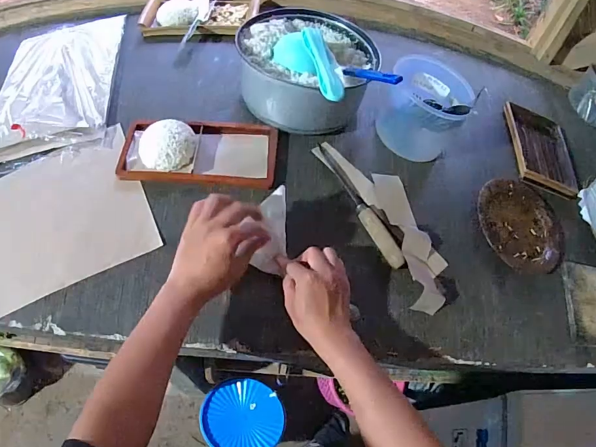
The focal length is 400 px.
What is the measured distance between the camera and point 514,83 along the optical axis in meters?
0.929

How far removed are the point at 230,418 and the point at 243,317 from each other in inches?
30.01

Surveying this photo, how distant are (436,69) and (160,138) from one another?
19.52 inches

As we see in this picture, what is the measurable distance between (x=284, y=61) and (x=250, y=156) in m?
0.170

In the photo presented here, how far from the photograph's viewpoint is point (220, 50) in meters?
0.783

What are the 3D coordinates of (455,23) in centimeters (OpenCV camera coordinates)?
(41.2, -54.6, 91.2)

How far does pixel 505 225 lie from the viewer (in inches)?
25.64

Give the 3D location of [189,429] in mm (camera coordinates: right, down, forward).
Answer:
(-384, 719, 1251)

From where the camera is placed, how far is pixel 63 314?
0.486 meters

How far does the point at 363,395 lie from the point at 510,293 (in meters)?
0.355

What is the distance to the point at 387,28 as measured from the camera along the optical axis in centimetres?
90.9

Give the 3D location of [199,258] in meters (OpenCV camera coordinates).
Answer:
(-0.110, 0.038, 0.443)

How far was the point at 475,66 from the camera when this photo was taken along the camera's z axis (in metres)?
0.925

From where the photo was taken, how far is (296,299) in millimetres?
482

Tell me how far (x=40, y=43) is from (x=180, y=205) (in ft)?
2.031

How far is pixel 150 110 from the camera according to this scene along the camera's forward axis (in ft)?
2.245

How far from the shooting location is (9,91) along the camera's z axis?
67.7cm
